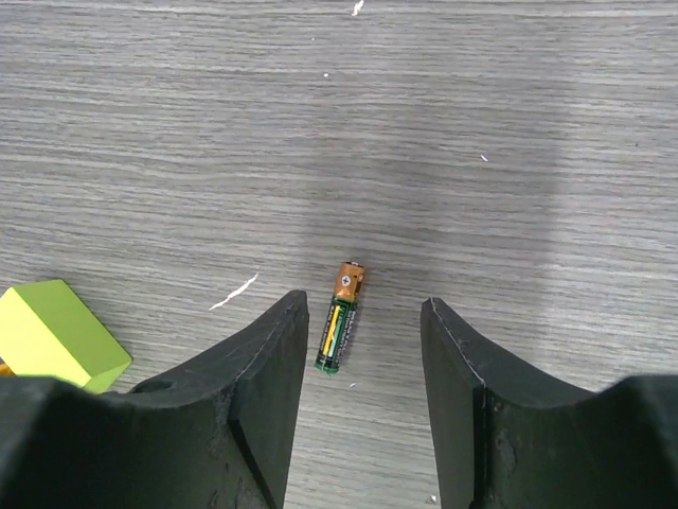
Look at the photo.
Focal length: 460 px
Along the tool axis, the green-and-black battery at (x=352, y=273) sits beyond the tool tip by 2.4 cm.
